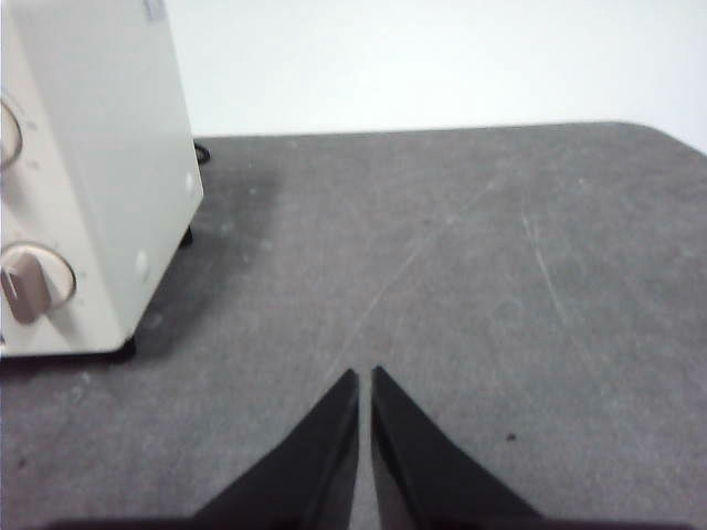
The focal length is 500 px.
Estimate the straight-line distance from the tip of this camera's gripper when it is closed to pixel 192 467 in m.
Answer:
0.17

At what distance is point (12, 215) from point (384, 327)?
0.22 meters

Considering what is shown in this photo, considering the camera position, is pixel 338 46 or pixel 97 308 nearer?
pixel 97 308

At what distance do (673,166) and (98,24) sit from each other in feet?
1.93

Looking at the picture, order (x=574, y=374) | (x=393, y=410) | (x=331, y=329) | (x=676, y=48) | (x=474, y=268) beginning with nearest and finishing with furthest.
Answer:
1. (x=393, y=410)
2. (x=574, y=374)
3. (x=331, y=329)
4. (x=474, y=268)
5. (x=676, y=48)

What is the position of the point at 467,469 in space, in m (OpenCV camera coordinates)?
(0.016, 0.031, 0.076)

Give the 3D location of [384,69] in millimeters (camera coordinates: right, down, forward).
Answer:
(30, -257, 658)

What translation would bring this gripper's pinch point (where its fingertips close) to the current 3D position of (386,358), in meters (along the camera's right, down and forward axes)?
(0.014, 0.030, 0.188)

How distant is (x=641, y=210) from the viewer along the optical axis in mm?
481

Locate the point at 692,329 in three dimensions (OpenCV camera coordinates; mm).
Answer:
(217, 44, 329)

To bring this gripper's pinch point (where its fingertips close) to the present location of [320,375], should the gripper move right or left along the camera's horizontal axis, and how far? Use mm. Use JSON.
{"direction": "left", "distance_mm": 26}

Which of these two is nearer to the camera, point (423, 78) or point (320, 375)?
point (320, 375)

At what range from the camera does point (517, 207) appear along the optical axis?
0.49 meters

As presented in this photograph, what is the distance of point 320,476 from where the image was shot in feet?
0.24

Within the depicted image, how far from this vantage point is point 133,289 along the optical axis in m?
0.29

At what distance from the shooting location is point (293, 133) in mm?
696

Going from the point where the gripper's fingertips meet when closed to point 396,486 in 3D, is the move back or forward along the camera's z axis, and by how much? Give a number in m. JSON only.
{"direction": "back", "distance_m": 0.042}

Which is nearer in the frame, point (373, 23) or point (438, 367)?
point (438, 367)

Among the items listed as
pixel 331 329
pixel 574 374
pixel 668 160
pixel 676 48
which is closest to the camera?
pixel 574 374

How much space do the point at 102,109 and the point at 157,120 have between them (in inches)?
3.14

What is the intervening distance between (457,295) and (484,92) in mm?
417

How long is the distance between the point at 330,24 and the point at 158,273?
43.6cm

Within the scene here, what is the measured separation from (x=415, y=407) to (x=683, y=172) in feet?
1.95

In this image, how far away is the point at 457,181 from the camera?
54.9cm

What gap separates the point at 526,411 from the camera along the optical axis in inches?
10.77

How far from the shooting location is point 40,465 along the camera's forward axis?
0.25 m

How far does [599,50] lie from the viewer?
65.6 centimetres
